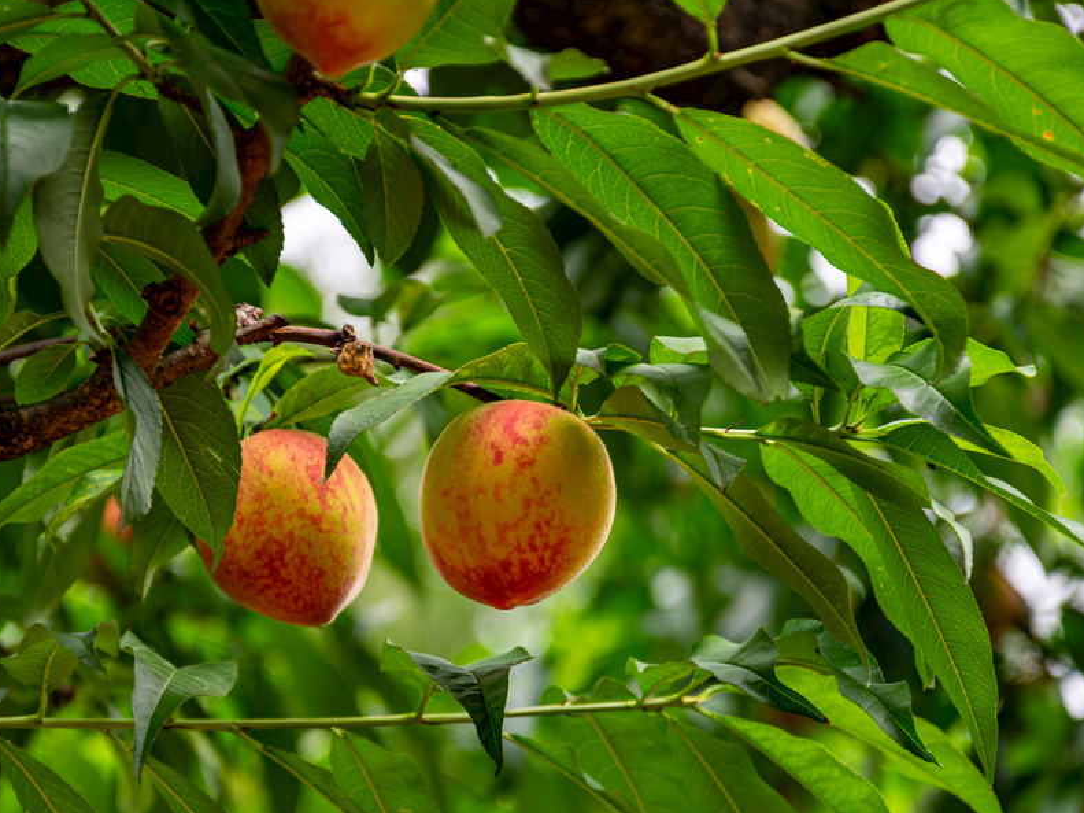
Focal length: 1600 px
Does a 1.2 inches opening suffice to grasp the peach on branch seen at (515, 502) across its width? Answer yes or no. No.
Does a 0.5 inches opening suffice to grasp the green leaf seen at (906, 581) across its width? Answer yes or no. No.
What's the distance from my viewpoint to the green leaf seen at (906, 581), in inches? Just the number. 21.0
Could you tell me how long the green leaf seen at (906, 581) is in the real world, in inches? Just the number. 4.9
